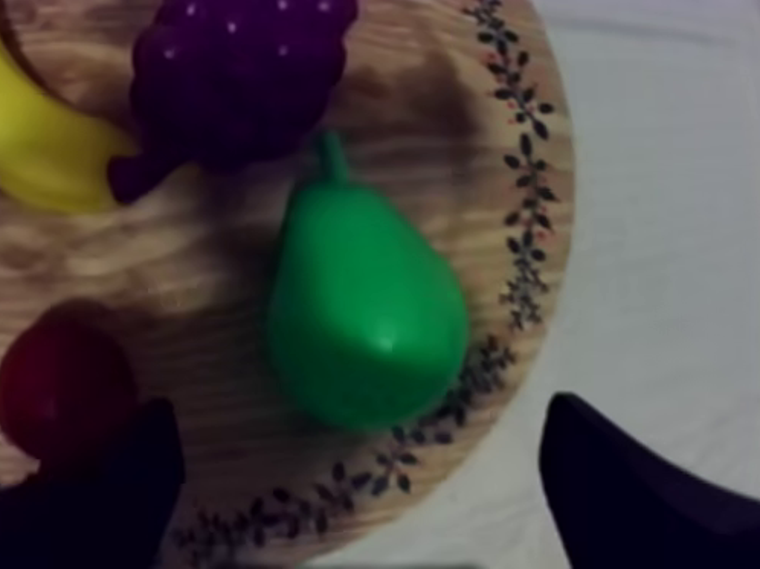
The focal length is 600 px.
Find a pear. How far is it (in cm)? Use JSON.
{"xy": [370, 327], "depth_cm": 16.1}
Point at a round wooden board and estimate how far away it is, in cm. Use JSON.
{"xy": [447, 113], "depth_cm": 21.8}
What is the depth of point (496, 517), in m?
0.244
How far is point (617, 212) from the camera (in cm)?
25.4
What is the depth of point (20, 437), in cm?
14.4
